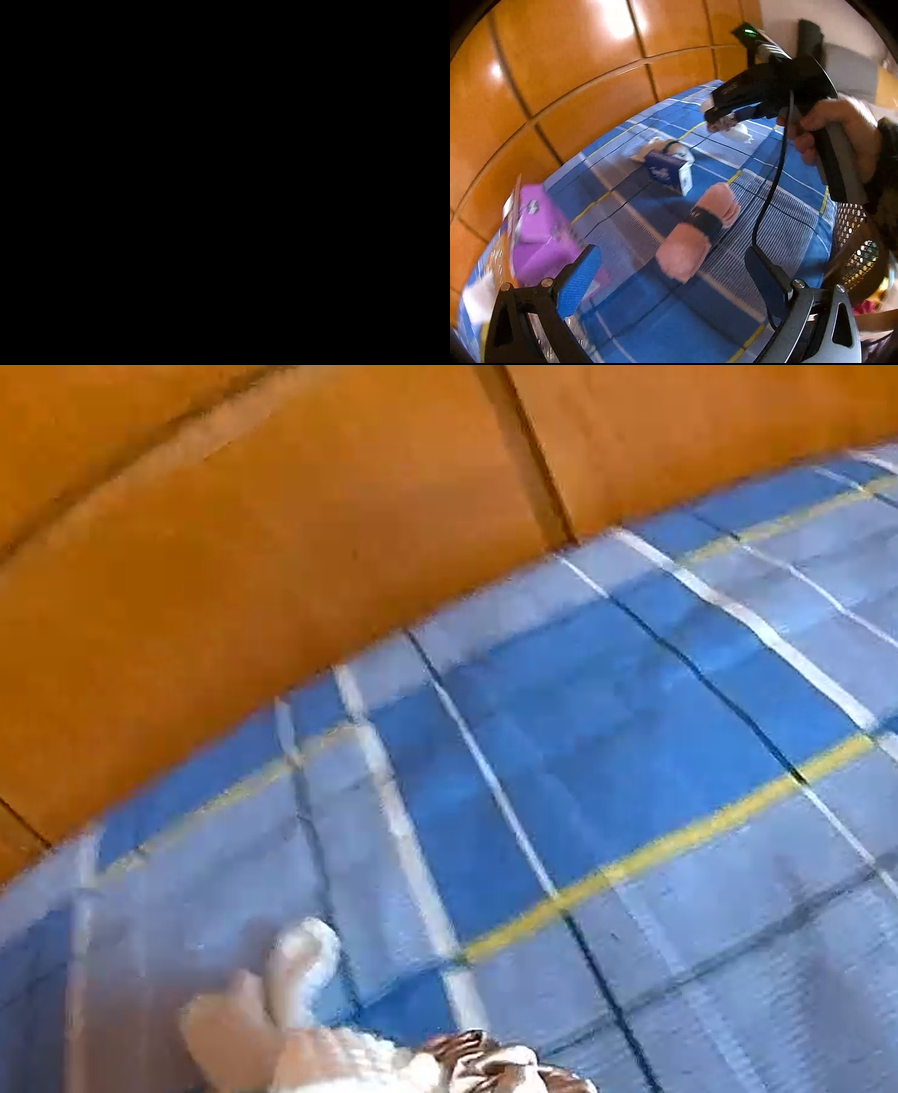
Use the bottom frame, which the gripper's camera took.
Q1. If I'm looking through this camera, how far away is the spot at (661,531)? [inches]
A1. 15.7 in

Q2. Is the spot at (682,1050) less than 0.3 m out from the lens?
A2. Yep

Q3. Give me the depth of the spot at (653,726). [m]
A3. 0.282 m

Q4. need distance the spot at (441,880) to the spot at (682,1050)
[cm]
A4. 11.0 cm

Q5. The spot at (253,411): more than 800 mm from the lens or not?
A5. Nope

